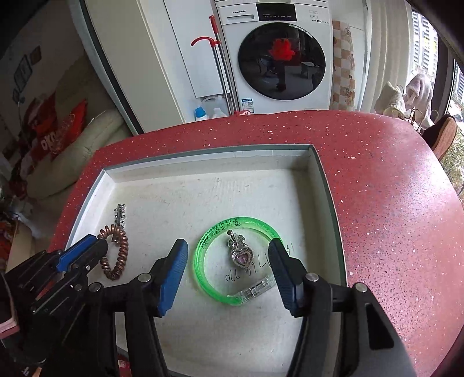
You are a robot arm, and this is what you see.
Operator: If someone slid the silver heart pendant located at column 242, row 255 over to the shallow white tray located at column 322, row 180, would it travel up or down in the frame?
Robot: Up.
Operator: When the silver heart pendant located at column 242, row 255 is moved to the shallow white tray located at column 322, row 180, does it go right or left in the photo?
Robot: Right.
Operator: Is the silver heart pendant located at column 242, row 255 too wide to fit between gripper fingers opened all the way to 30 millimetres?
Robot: No.
